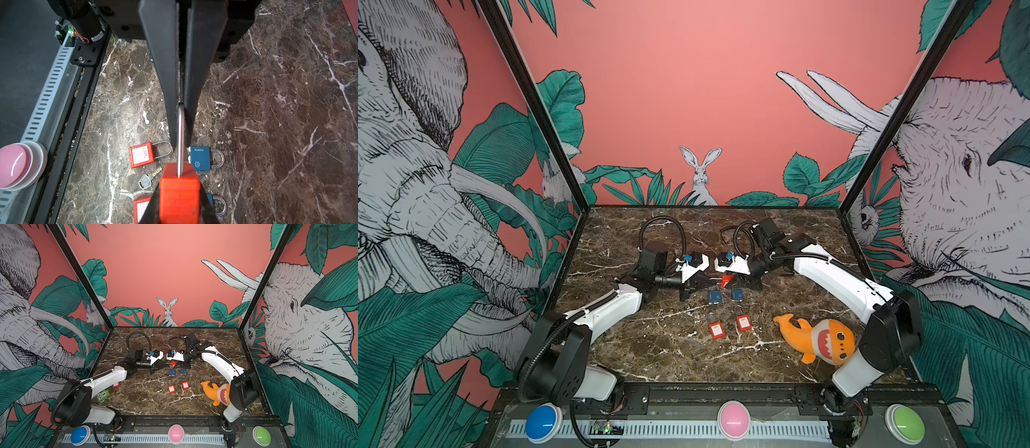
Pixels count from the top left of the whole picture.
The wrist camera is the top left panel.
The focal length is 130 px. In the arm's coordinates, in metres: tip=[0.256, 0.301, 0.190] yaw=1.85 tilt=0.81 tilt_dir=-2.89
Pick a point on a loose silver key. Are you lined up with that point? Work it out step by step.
Loose silver key: pixel (148, 179)
Going straight down, the gripper lands at: (176, 187)
Error right in the picture ≈ -0.050 m
Error up in the picture ≈ -0.014 m, ignoring height (the point only appears above the landing spot because of the viewpoint)
Picture right, in the arm's axes = (cos(yaw), sin(yaw)) = (cos(1.85), sin(1.85)) = (-0.276, 0.961)
Picture up, in the arm's axes = (-sin(yaw), cos(yaw)) = (-0.961, -0.276)
Move = error right * picture right + error up * picture up = -0.050 * (-0.276, 0.961) + (-0.014) * (-0.961, -0.276) = (0.027, -0.044) m
Goal = tip + move = (0.256, 0.301) + (0.027, -0.044) = (0.283, 0.257) m
Length of the move = sqrt(0.027^2 + (-0.044)^2) = 0.052 m
Lined up (within 0.02 m)? 0.052 >= 0.02, so no
